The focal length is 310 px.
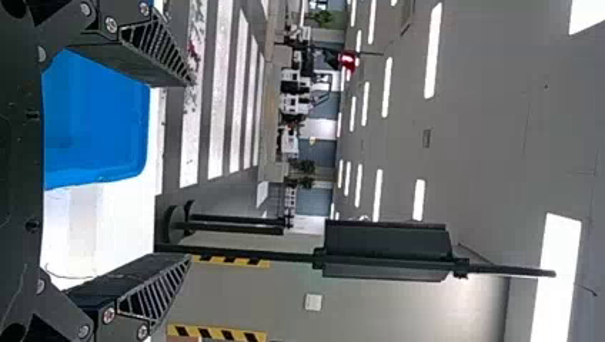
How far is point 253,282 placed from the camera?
2299 mm

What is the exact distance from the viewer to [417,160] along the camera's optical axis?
4.44 metres

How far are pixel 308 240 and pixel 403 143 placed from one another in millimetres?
3204

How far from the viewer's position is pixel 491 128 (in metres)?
2.74

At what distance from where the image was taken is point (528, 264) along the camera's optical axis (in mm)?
2190

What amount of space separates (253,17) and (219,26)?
1.61 meters

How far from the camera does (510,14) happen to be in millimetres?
2607

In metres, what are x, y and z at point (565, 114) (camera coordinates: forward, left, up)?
(1.973, -1.692, 0.353)

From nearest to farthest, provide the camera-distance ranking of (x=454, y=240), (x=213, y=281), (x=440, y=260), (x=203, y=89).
(x=440, y=260) → (x=213, y=281) → (x=203, y=89) → (x=454, y=240)

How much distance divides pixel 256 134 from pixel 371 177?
273.2 centimetres

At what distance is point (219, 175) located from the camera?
3.34m

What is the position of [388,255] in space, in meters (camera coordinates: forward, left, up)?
(1.650, -0.458, -0.465)

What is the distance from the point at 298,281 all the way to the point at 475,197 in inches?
73.57

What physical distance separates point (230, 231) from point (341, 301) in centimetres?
98.4

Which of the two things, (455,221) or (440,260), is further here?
(455,221)

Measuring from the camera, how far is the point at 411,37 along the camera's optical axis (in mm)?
4976

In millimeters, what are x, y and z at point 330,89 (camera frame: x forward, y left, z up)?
(9026, -791, 2348)

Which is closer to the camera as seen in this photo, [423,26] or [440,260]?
[440,260]

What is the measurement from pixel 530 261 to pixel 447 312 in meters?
0.69

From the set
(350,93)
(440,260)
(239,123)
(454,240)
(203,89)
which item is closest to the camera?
(440,260)

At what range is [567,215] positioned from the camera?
190.7 cm

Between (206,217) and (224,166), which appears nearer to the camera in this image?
(206,217)

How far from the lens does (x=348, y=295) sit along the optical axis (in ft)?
7.57
